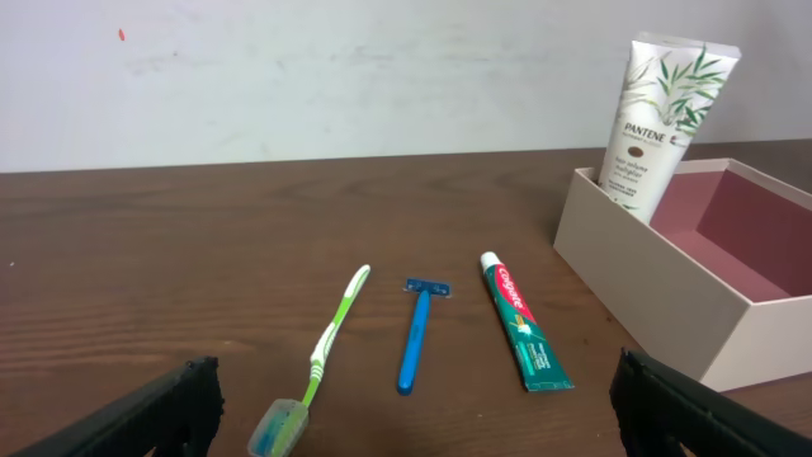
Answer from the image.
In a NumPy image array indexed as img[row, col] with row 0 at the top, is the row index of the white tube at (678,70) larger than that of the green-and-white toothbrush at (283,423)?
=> No.
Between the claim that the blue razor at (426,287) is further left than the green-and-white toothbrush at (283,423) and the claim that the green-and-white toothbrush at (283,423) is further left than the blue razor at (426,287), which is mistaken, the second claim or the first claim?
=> The first claim.
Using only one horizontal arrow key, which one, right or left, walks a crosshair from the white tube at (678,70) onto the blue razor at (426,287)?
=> Left.
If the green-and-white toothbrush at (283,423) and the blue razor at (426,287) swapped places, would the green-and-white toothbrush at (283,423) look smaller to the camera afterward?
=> Yes.
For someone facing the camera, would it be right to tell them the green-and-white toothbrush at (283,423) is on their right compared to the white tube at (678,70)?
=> Yes.
